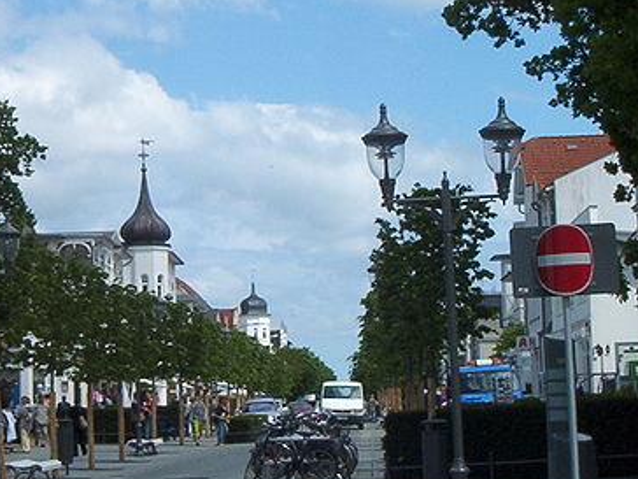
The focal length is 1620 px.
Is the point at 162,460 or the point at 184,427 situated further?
the point at 184,427

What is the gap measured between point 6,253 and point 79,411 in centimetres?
1265

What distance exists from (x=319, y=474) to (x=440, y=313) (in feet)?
28.3

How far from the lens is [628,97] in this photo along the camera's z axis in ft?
54.9

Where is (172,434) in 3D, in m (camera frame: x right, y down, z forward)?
(-5.82, 7.74, 64.43)

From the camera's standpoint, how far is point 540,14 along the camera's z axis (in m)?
19.9

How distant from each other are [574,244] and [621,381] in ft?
152

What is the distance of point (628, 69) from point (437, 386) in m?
26.4

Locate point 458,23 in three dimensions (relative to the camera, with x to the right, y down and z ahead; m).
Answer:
(1.73, -2.68, 20.23)

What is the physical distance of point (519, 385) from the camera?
6956 centimetres

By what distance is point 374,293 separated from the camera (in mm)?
39378

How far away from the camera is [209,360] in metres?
60.6

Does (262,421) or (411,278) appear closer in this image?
(411,278)

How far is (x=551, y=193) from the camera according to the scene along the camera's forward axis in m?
38.2

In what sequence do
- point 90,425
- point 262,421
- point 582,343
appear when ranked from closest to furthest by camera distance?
point 90,425, point 262,421, point 582,343

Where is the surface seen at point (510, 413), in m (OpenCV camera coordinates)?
(3.01, 2.72, 25.72)

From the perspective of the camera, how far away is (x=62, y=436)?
114 ft

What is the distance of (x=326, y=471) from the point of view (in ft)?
91.5

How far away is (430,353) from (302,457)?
9.36 metres

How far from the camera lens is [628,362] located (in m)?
62.8

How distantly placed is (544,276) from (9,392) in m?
44.0

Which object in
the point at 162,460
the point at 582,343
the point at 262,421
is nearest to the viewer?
the point at 162,460
